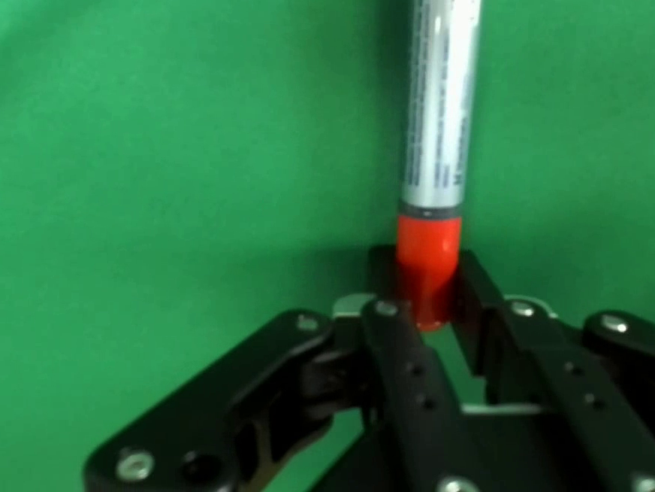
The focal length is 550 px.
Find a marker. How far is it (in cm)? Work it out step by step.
Location: (439, 90)
Edges: (406, 136), (468, 141)
Span in the image = sqrt((468 - 406)^2 + (141 - 136)^2) = 62 px
Real span: about 1.6 cm
Depth = focal length * real span / span in the image = 550 * 1.6 / 62 = 14.2 cm
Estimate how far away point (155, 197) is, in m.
0.158
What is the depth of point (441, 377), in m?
0.096
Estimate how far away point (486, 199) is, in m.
0.160
